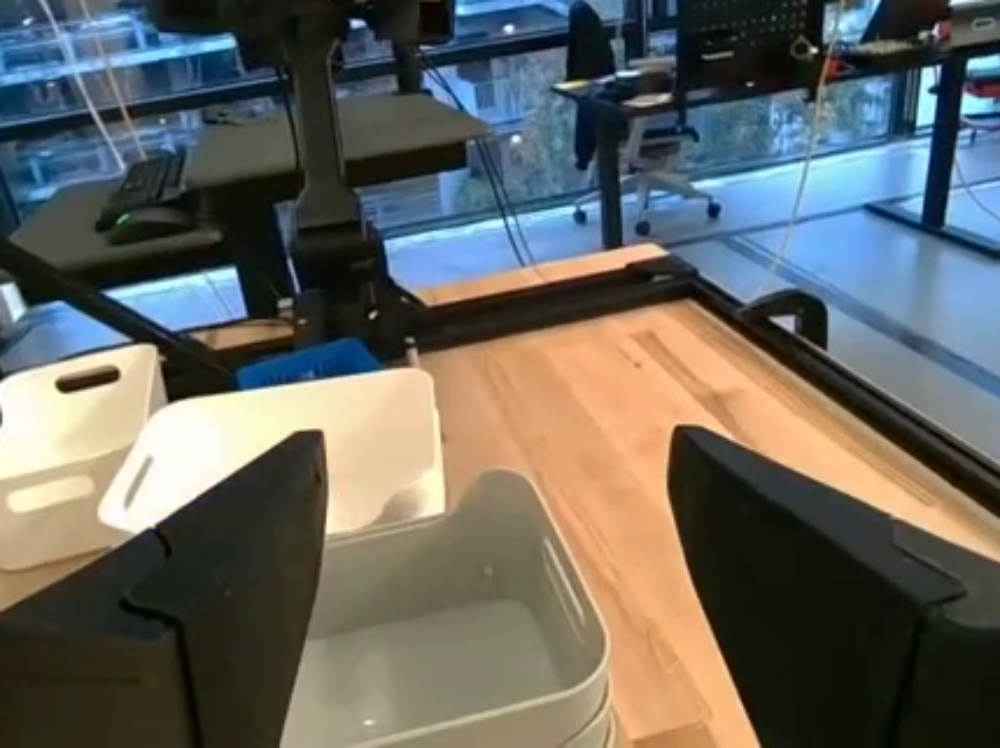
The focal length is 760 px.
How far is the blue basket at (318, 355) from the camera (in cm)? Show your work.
Real span ≈ 11.8 cm
Edges: (239, 372), (368, 354)
Apparent span = √((368 − 239)² + (372 − 354)²) = 130 px
Distance from the camera = focal length × real span ÷ apparent span = 760 × 11.8 ÷ 130 = 69.0 cm
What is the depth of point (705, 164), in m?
3.820
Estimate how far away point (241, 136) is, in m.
1.373
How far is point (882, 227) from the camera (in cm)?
333.9
